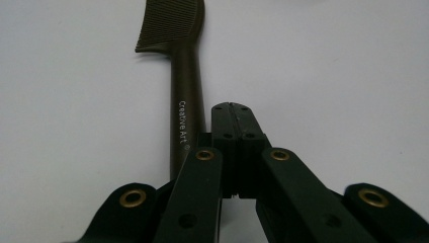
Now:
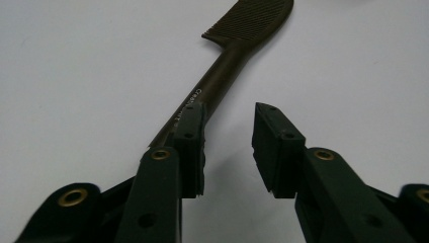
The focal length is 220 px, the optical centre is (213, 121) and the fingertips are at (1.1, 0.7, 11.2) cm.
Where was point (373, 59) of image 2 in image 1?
[334, 56]
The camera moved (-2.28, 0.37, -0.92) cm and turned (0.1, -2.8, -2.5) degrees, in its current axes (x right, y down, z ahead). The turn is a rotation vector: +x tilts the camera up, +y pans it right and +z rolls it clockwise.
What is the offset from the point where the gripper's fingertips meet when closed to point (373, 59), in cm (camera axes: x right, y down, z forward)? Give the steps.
Same point in image 1: (334, 56)
Lens distortion: small
Without the rotation = (334, 56) rotated by (-0.1, 2.8, 2.5) degrees = (351, 60)
Disparity in x = 351 - 373 = -22 px
Pixels from centre = 351 - 213 = 138 px
Depth = (focal length * move right - pixels from centre * move ahead) / disparity = (220 * (-2.28) - 138 * (-0.92)) / (-22) = (-501.6 - (-126.96)) / (-22) = -374.64 / (-22) = 17.0 cm
Right of the camera ~ 12.6 cm
Down from the camera ~ -4.8 cm
Offset = (right, down, depth) - fingertips = (12.6, -4.8, 17.0) - (1.1, 0.7, 11.2) = (11.5, -5.5, 5.8) cm
Between the fingers? no
